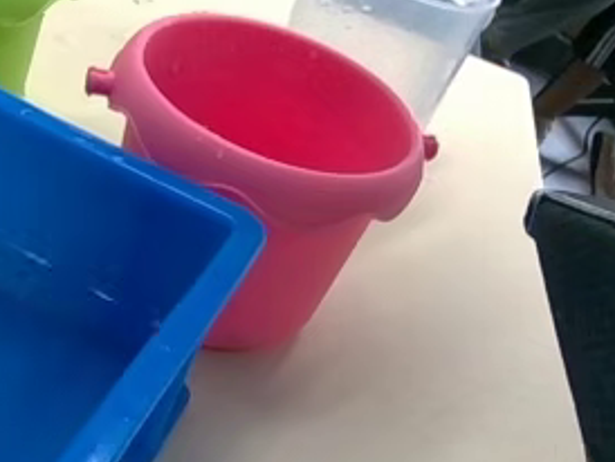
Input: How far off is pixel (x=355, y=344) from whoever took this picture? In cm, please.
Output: Roughly 36.9 centimeters from the viewpoint.
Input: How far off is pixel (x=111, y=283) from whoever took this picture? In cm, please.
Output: Roughly 28.1 centimeters from the viewpoint.
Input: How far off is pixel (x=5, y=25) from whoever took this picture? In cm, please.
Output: Roughly 31.5 centimeters from the viewpoint.
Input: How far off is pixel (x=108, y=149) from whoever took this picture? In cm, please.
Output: Roughly 26.7 centimeters from the viewpoint.
